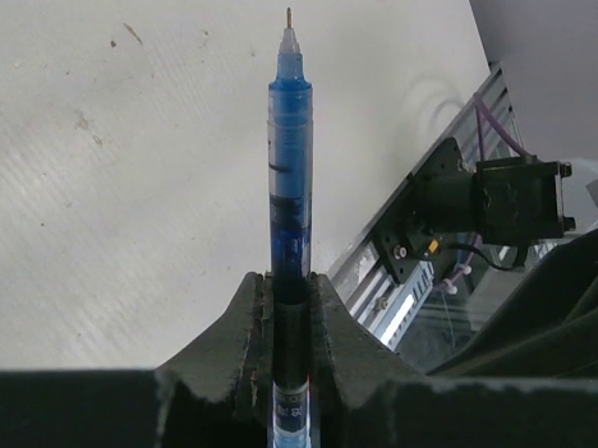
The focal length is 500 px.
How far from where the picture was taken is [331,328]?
0.10 meters

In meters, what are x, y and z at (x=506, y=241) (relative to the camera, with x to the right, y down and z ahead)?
(0.190, 0.016, 0.458)

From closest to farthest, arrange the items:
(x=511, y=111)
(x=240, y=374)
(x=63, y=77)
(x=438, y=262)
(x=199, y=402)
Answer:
(x=199, y=402), (x=240, y=374), (x=63, y=77), (x=438, y=262), (x=511, y=111)

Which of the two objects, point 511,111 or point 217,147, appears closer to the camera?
point 217,147

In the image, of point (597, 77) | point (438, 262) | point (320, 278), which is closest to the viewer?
point (320, 278)

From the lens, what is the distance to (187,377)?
0.238 feet

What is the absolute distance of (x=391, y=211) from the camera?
49.8 cm

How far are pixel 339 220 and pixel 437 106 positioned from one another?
227 millimetres

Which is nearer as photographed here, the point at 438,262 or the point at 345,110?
the point at 345,110

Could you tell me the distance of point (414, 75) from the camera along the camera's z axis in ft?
1.78

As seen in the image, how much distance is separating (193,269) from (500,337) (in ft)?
0.83

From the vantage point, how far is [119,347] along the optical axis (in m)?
0.29

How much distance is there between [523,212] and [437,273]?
149mm

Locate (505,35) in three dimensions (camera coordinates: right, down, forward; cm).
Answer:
(28.7, -26.3, 69.4)

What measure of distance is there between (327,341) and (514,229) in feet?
1.33

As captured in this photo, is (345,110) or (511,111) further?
(511,111)

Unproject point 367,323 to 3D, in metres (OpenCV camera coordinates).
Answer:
(0.064, 0.094, 0.473)

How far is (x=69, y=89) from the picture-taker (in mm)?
276

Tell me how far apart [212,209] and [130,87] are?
0.10m

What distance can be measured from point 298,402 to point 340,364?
0.06 m

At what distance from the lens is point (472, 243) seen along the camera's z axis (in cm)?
61.5

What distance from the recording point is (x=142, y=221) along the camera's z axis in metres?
0.31

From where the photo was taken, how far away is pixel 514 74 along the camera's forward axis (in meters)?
0.72
